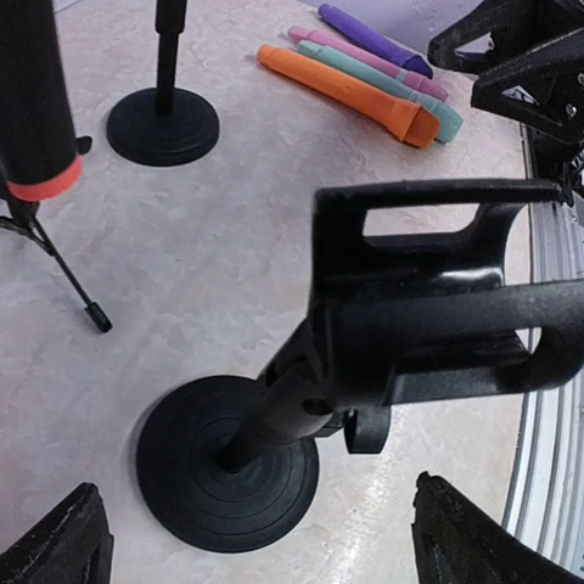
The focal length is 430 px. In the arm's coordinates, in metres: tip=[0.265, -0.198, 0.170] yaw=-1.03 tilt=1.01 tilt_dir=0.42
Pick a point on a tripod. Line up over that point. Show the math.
Tripod: pixel (23, 222)
Spot straight below the gripper: (212, 517)
Error right in the image ≈ -0.149 m
Error up in the image ≈ 0.190 m
Image right, in the arm's axes = (cos(yaw), sin(yaw)) = (cos(-1.03), sin(-1.03)) = (0.515, -0.857)
Image up, in the arm's axes = (-sin(yaw), cos(yaw)) = (0.857, 0.515)
Move = error right × image right + error up × image up = -0.149 × (0.515, -0.857) + 0.190 × (0.857, 0.515) = (0.086, 0.226) m
Target = tip + move = (0.265, -0.198) + (0.086, 0.226) = (0.351, 0.028) m
Distance to move = √(0.086² + 0.226²) = 0.242 m
Lined up already (within 0.02 m)? 0.242 ≥ 0.02, so no
